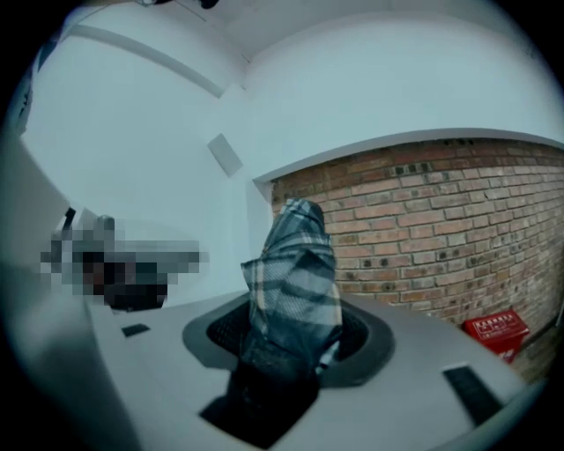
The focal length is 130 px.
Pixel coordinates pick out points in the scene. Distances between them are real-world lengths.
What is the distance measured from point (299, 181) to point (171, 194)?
2.208 feet

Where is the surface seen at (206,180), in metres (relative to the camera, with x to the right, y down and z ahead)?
(-0.437, -0.251, 0.656)

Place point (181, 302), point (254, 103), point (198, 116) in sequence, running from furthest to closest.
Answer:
1. point (254, 103)
2. point (198, 116)
3. point (181, 302)

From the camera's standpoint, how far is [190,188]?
57.6 cm

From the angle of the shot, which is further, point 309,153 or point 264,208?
point 264,208

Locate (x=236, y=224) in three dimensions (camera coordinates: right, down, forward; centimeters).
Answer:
(-27.3, -0.5, 72.0)

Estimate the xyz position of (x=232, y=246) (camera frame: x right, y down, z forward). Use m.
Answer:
(-0.306, 0.123, 0.733)

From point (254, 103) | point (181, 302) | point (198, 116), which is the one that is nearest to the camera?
point (181, 302)

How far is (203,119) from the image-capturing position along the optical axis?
62.9 cm

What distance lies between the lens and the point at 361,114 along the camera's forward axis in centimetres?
44.1

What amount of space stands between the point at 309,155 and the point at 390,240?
0.548 meters

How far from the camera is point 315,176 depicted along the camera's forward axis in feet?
2.332

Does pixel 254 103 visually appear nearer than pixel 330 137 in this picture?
No

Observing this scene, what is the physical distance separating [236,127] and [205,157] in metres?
0.268

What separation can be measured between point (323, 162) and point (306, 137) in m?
0.175

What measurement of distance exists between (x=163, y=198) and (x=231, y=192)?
0.374m

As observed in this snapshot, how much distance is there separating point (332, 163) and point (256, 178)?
441 millimetres

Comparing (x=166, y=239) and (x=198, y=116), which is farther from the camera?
(x=198, y=116)

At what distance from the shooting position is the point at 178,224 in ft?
1.679

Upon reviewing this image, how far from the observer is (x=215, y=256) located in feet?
2.137

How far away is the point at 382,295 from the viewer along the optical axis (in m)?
0.512

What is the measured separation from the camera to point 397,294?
475 millimetres

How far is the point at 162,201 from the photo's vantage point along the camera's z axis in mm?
455
